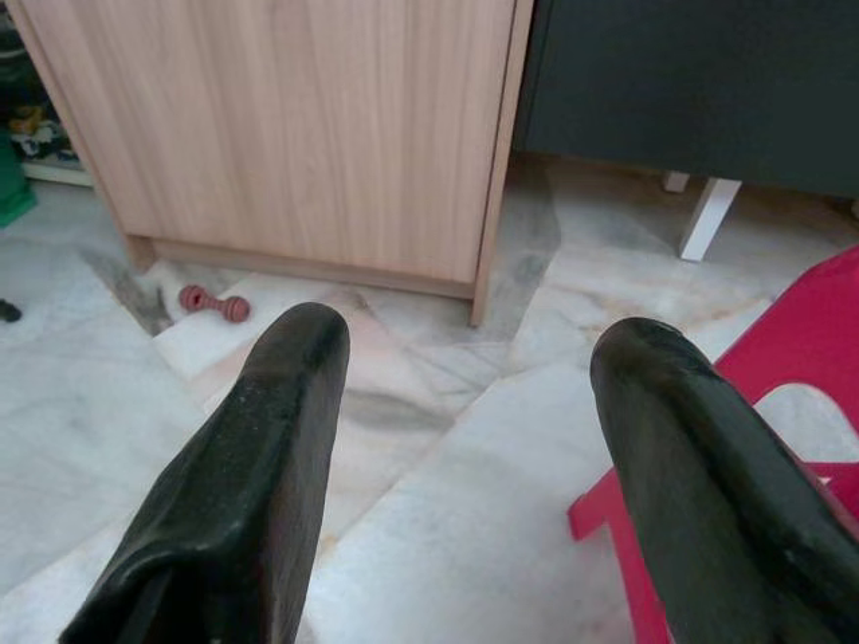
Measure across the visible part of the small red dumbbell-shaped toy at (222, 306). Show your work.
True size ≈ 11.0 cm
Edge pixels: (180, 296), (250, 314)
Size in the image = √((250 - 180)² + (314 - 296)²) = 72 px
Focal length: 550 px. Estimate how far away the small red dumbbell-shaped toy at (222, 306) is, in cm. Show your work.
Depth = focal length · true size / size in the image = 550 · 11.0 / 72 = 84.0 cm
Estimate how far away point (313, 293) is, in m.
0.87
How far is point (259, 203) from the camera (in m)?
0.74
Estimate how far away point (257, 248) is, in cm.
80.3
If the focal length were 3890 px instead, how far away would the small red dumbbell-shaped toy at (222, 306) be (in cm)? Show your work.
Depth = focal length · true size / size in the image = 3890 · 11.0 / 72 = 594.3 cm
